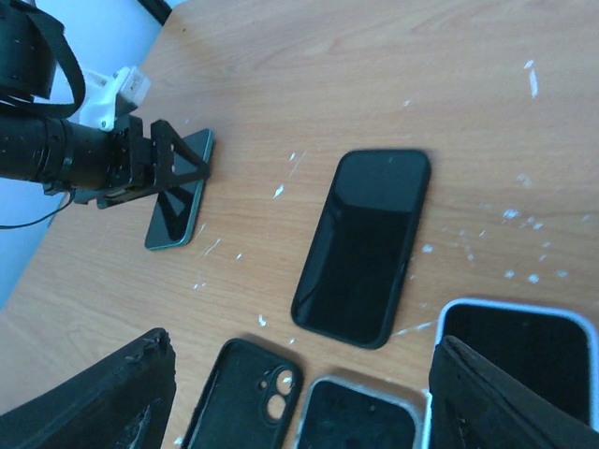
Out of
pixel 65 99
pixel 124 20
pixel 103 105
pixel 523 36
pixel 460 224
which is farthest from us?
pixel 124 20

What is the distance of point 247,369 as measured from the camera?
0.906 feet

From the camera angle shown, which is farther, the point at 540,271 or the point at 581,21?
the point at 581,21

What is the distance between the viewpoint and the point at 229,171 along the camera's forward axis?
396mm

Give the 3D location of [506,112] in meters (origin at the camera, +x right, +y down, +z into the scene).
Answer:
(0.151, -0.080, 0.263)

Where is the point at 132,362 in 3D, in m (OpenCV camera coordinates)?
(-0.035, 0.029, 0.076)

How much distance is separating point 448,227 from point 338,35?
0.871 ft

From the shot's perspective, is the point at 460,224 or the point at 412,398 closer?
the point at 412,398

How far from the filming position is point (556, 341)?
0.184 metres

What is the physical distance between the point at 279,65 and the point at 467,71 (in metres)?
0.221

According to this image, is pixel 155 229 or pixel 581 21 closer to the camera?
pixel 581 21

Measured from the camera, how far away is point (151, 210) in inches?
17.33

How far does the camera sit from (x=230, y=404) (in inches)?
10.67

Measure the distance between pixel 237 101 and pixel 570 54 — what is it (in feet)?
1.080

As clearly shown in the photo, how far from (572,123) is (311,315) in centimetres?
21.7

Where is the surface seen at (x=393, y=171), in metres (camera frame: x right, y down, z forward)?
(0.072, -0.039, 0.278)

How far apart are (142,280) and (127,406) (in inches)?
13.50

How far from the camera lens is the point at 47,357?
421 millimetres

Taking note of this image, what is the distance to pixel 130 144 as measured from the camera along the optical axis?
316 mm

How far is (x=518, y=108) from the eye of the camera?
0.260 meters

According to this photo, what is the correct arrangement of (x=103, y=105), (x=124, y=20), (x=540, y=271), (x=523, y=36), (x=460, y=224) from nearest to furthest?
(x=540, y=271)
(x=460, y=224)
(x=523, y=36)
(x=103, y=105)
(x=124, y=20)

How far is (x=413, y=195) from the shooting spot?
0.857 feet

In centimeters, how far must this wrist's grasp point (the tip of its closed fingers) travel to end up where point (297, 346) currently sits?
18.3

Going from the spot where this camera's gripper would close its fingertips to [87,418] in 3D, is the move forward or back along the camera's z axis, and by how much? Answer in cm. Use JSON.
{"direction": "back", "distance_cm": 3.3}

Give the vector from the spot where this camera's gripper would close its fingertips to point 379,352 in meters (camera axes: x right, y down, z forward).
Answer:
(0.051, 0.052, 0.142)

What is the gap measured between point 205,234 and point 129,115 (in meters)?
0.130

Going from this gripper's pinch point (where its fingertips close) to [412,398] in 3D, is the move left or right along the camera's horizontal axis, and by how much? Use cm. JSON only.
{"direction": "right", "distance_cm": 6.6}
